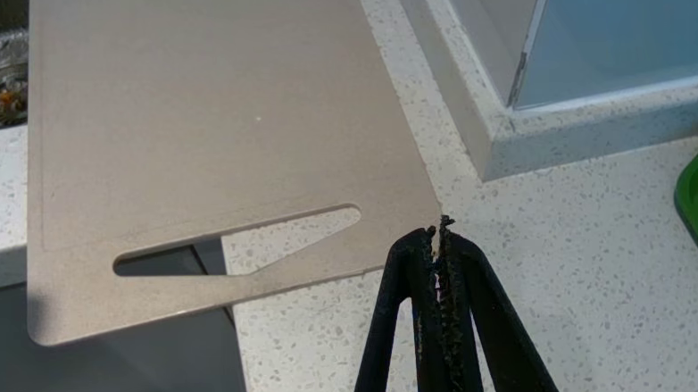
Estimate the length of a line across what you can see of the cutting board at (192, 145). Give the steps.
Actual span ≈ 26.1 cm
Opposite edges: (29, 145), (415, 145)
Span in pixels = 415 - 29 = 386 px
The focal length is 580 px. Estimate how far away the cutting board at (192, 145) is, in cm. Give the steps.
Distance = focal length · actual span / span in pixels = 580 · 26.1 / 386 = 39.2 cm
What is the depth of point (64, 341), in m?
0.323
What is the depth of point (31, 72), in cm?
41.7
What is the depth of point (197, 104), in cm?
40.3
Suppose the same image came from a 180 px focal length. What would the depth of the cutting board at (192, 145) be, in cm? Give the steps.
Distance = focal length · actual span / span in pixels = 180 · 26.1 / 386 = 12.2 cm
